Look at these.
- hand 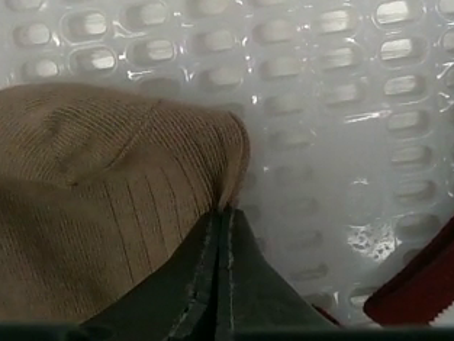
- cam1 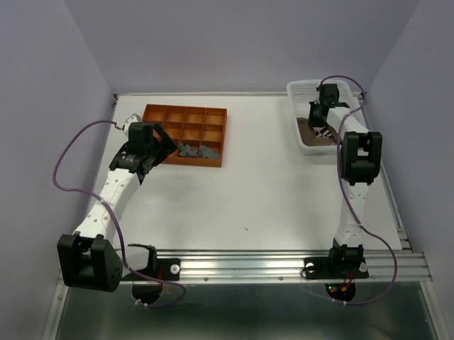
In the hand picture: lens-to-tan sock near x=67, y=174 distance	15 centimetres
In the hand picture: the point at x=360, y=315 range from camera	17 centimetres
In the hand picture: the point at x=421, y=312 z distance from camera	15 centimetres
